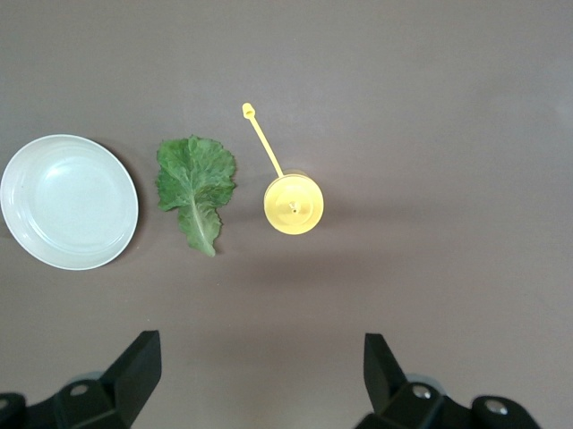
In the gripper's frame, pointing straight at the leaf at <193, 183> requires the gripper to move up.
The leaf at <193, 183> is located 37.5 centimetres from the end effector's fingertips.
